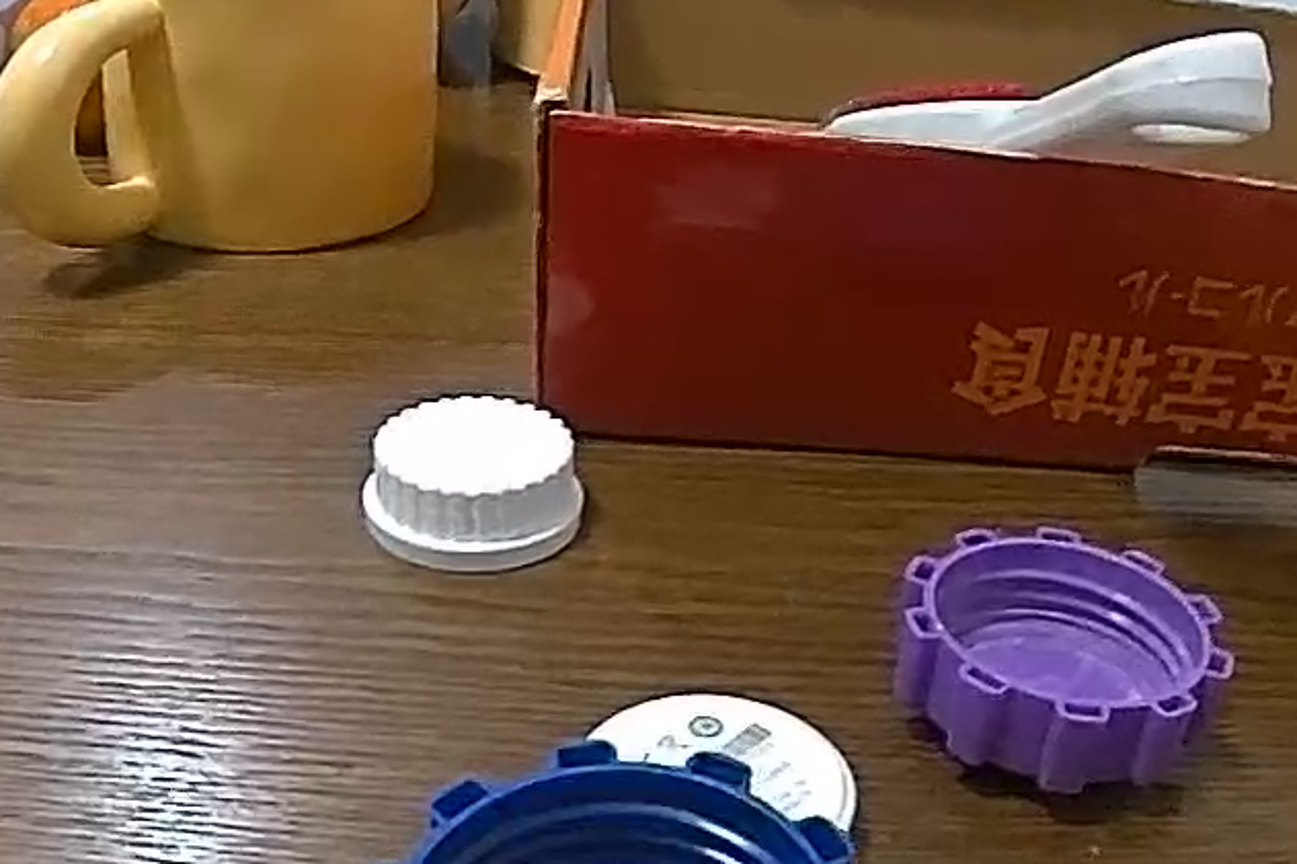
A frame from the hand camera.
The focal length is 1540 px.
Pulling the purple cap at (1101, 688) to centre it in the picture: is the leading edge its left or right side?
Left.
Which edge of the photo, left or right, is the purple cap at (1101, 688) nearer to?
Right.
